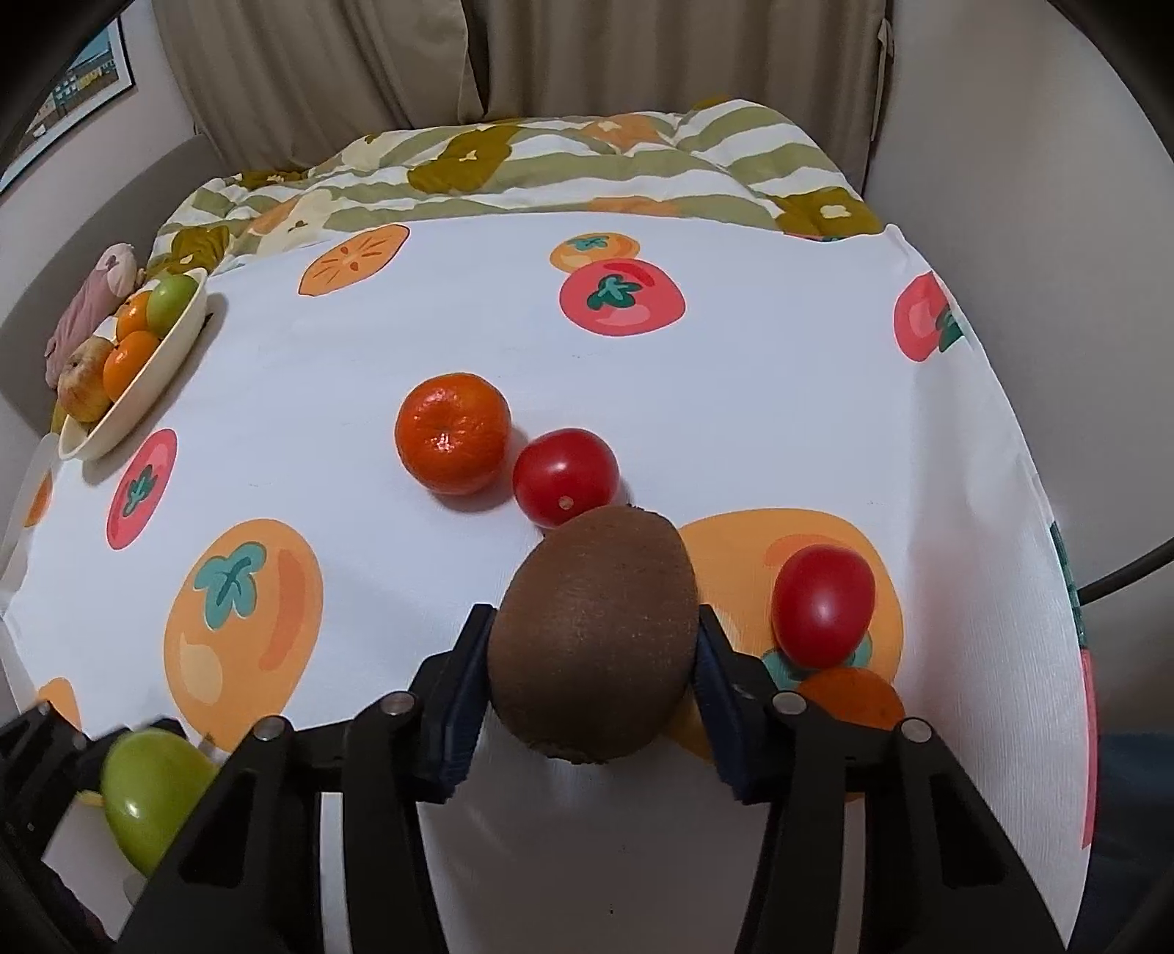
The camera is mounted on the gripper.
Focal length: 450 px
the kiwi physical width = 4.6 cm
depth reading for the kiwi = 9.0 cm
